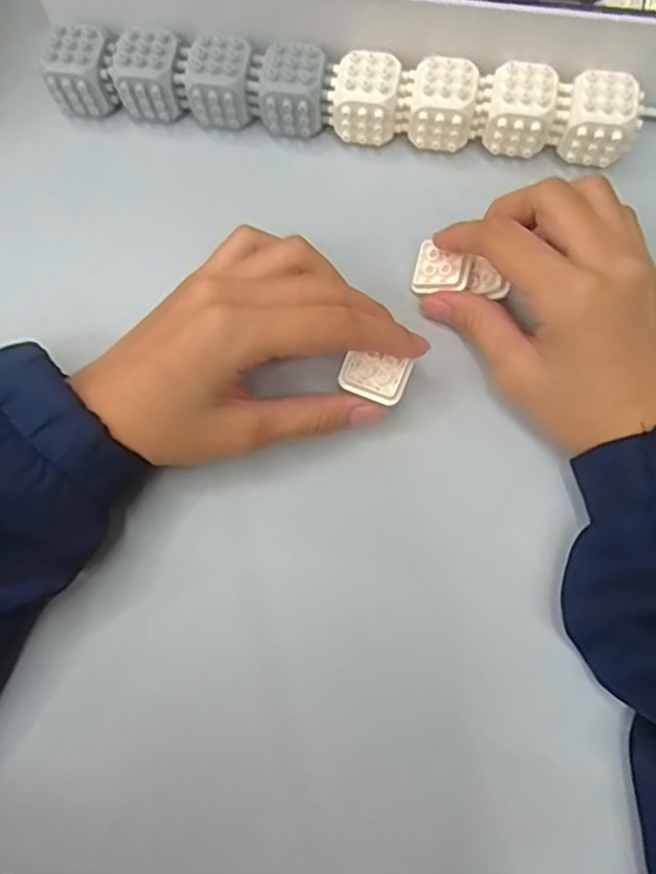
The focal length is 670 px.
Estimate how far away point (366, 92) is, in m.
0.316
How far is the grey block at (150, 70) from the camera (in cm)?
34.0
